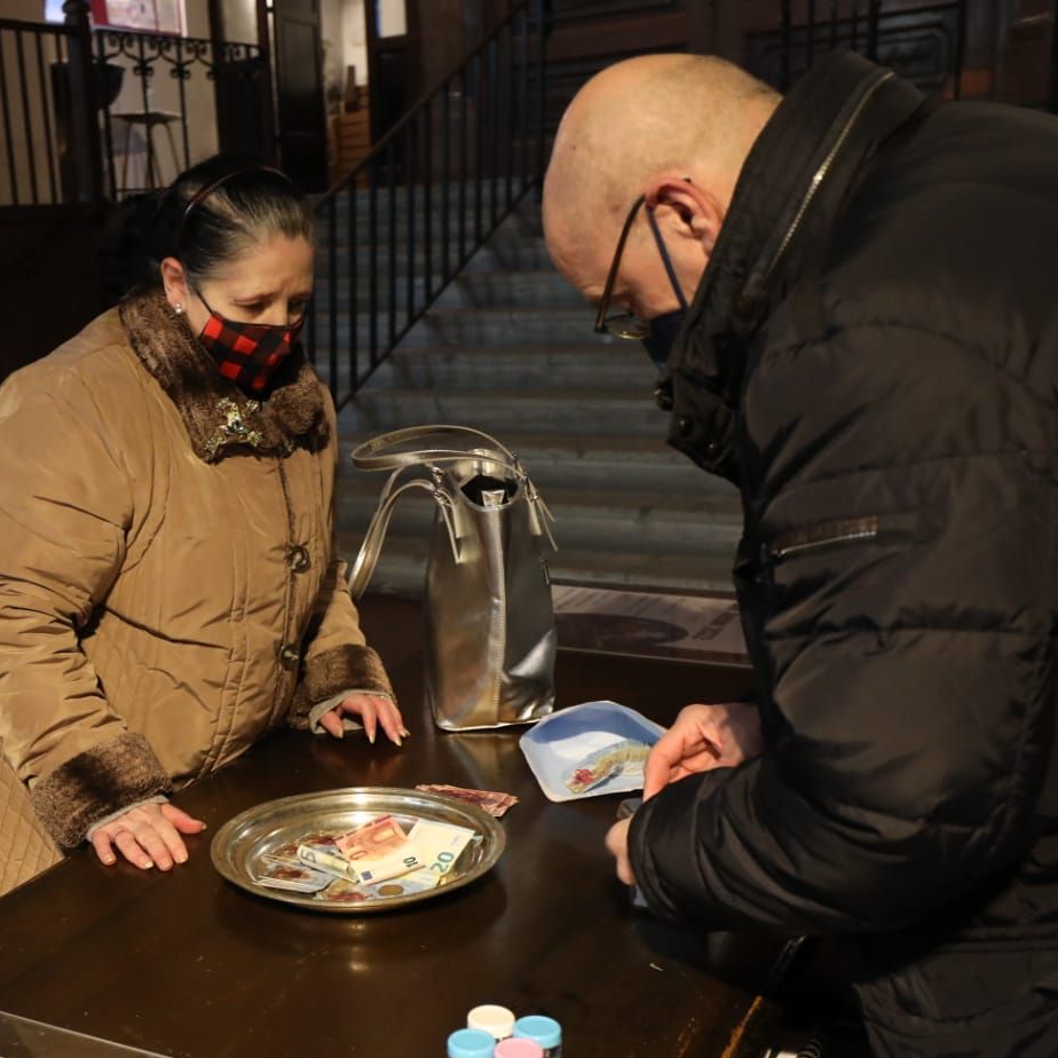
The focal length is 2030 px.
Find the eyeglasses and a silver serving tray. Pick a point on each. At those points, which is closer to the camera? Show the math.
Eyeglasses: pixel (612, 284), depth ~ 163.3 cm
Silver serving tray: pixel (344, 818), depth ~ 200.8 cm
Comparison: 163.3 < 200.8
Closer: eyeglasses
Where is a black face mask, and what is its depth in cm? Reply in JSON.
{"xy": [670, 320], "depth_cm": 166.3}
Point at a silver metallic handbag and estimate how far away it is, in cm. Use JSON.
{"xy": [472, 574], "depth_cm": 220.4}
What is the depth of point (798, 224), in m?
1.47
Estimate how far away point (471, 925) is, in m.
1.76
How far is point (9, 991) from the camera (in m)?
1.70
